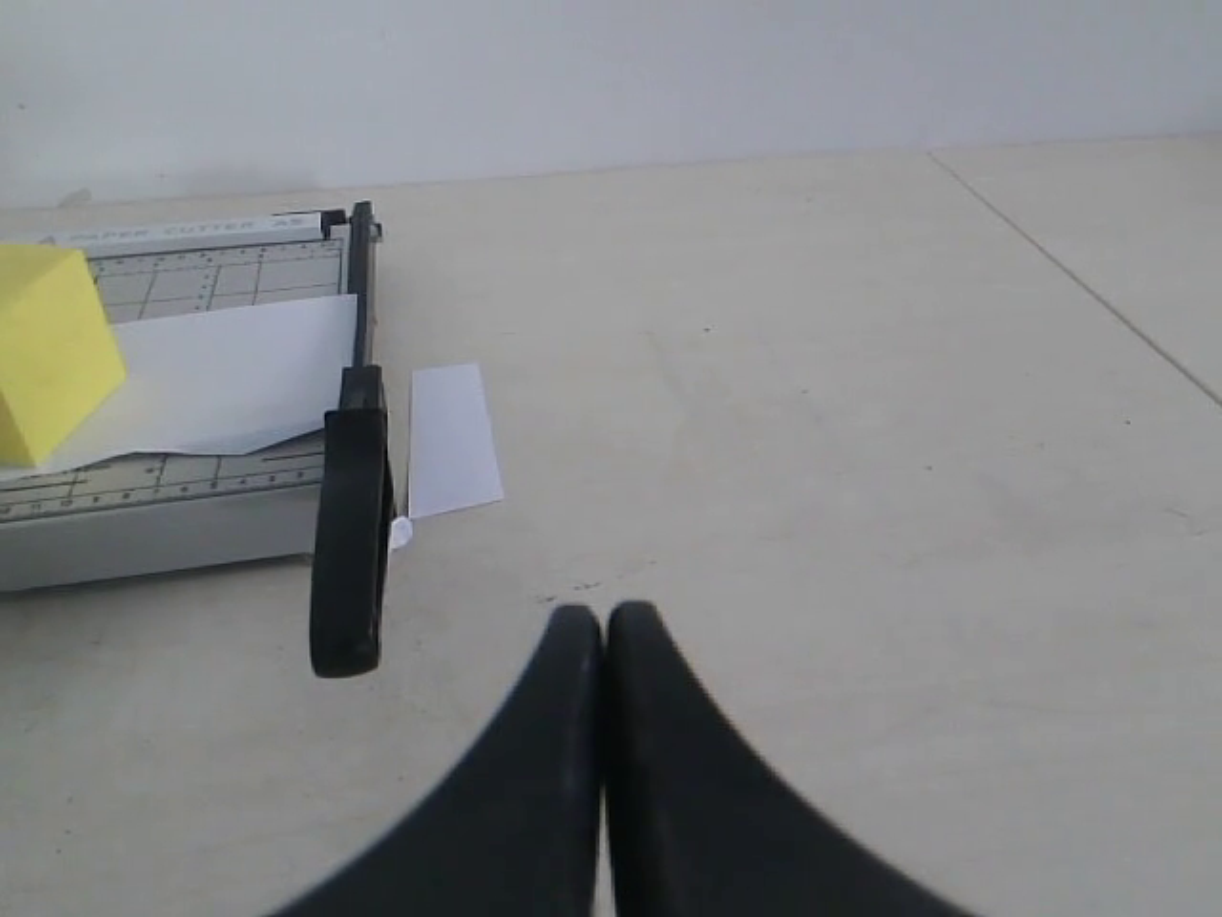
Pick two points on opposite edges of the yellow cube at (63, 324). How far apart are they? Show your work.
True size ≈ 7.3 cm
Opposite edges: (63, 249), (63, 440)
Size in the image = 440 - 249 = 191 px
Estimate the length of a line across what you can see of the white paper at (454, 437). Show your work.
True size ≈ 3.6 cm
Opposite edges: (412, 446), (491, 431)
Size in the image = sqrt((491 - 412)^2 + (446 - 431)^2) = 80 px
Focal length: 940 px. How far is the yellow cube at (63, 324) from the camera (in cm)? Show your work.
Distance from the camera = focal length * true size / size in the image = 940 * 7.3 / 191 = 35.9 cm
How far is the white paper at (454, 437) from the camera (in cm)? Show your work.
Distance from the camera = focal length * true size / size in the image = 940 * 3.6 / 80 = 42.3 cm
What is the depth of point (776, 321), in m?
0.508
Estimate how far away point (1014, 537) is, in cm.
37.6
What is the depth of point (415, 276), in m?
0.552
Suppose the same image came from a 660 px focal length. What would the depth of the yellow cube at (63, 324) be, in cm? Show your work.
Distance from the camera = focal length * true size / size in the image = 660 * 7.3 / 191 = 25.2 cm
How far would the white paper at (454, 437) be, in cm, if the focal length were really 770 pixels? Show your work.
Distance from the camera = focal length * true size / size in the image = 770 * 3.6 / 80 = 34.6 cm
